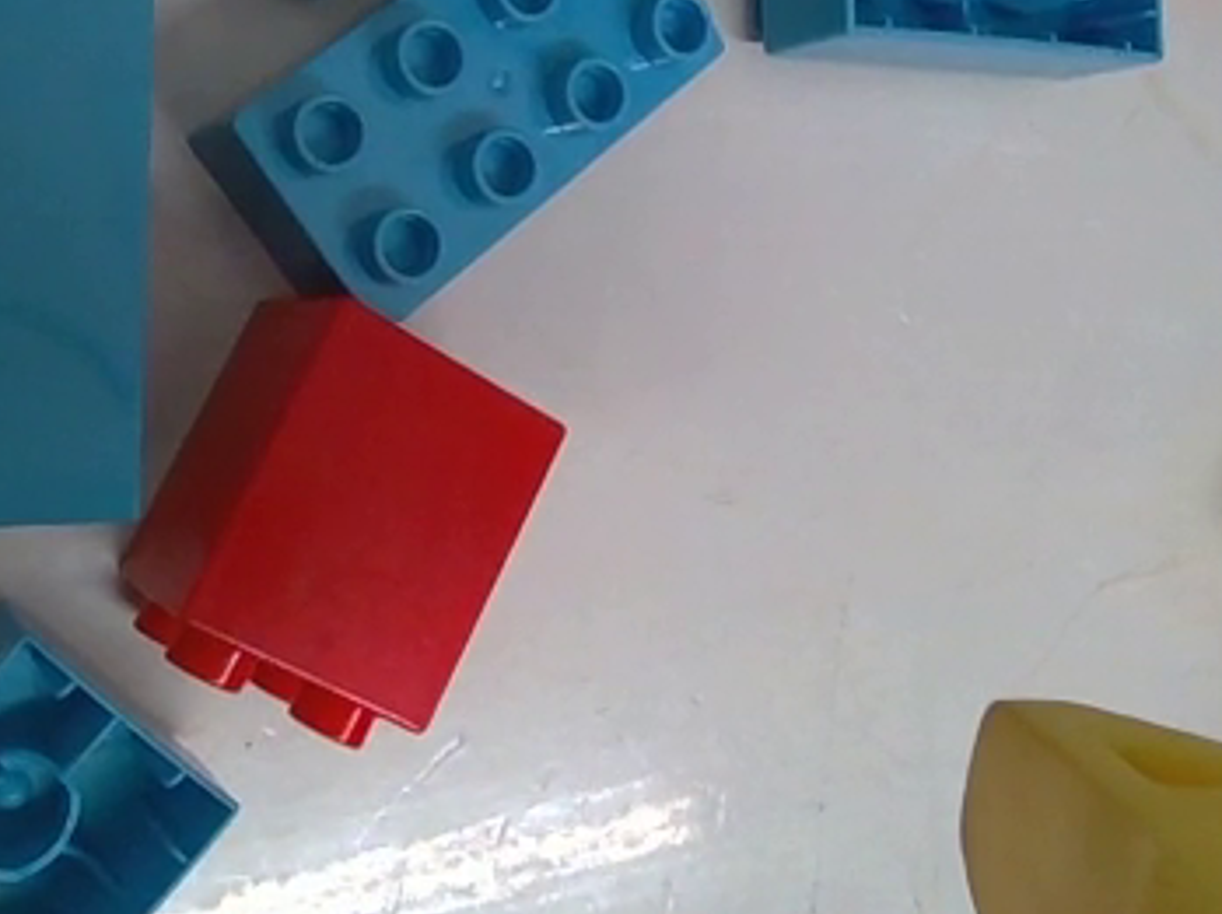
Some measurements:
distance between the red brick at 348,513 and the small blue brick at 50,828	47 mm
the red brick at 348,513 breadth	42 mm
